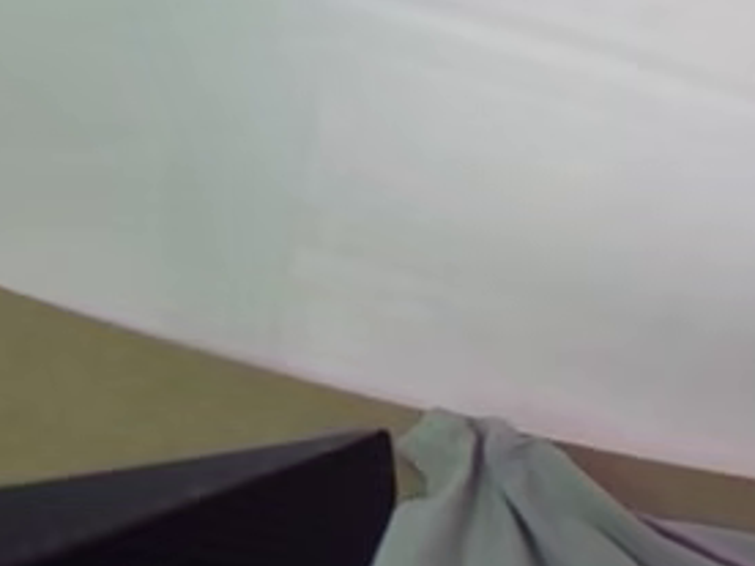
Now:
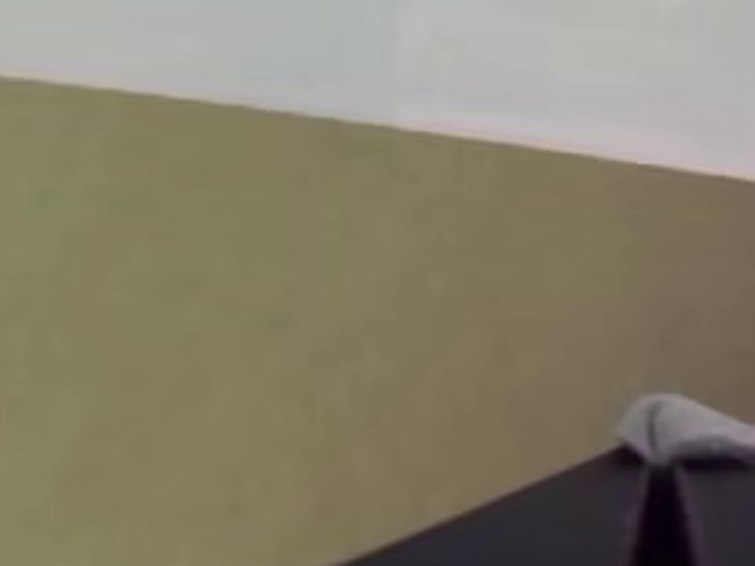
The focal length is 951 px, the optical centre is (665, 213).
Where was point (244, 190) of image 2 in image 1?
[201, 401]
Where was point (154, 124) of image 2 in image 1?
[151, 354]
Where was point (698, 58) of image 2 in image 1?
[451, 354]
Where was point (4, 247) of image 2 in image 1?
[70, 414]
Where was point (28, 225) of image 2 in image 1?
[83, 403]
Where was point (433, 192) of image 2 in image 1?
[300, 415]
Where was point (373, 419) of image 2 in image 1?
hidden
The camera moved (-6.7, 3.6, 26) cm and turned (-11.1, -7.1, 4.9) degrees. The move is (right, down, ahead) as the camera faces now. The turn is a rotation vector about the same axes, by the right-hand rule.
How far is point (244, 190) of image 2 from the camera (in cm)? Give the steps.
Same point in image 1: (201, 401)
Lens distortion: too large to triangulate
Estimated depth ≈ 27.0 cm
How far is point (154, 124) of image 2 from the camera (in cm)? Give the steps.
Same point in image 1: (151, 354)
Lens distortion: too large to triangulate
Estimated depth ≈ 27.9 cm
